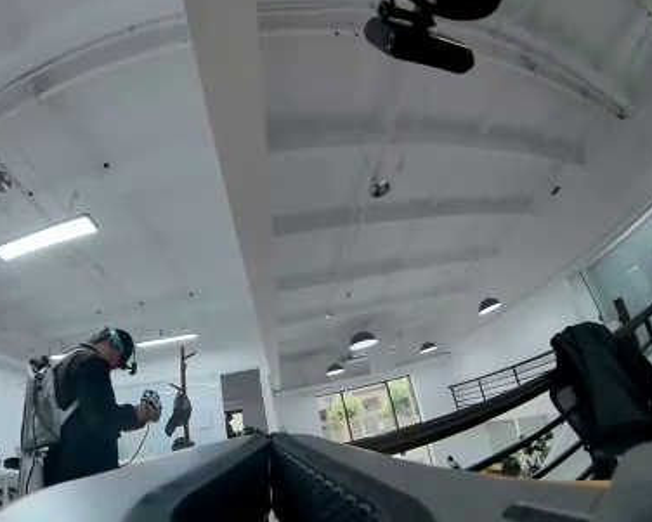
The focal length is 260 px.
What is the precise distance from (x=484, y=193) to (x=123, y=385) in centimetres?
786.3

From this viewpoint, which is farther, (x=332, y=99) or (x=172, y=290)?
(x=172, y=290)

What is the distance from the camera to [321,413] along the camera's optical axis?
19.345 ft

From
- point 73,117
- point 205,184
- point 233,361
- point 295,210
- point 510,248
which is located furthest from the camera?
point 510,248

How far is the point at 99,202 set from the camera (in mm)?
2241

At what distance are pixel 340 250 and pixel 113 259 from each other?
350.8cm

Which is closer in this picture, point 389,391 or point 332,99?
point 332,99

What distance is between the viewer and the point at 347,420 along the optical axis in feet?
19.460

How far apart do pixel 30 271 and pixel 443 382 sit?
372.70 inches

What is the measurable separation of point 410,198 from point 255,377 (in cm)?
438.4

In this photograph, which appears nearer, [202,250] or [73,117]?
[73,117]

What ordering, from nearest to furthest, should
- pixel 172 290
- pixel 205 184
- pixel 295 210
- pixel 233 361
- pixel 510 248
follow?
pixel 205 184 → pixel 295 210 → pixel 172 290 → pixel 233 361 → pixel 510 248

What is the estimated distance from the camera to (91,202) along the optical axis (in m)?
2.182

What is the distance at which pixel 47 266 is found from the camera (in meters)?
2.465

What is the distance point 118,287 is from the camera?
3411 millimetres

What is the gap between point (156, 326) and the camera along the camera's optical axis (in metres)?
4.462

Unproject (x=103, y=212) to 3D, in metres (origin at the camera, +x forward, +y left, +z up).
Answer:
(2.352, 2.479, 0.674)

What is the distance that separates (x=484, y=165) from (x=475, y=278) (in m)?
3.913

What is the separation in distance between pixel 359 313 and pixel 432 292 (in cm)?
194.3

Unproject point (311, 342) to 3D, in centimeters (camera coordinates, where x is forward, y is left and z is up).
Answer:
(631.1, 33.0, -202.2)

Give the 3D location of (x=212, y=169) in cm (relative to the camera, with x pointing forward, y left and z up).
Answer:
(256.1, 114.3, 100.2)

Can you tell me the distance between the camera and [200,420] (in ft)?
13.890

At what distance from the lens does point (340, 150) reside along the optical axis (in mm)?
2739
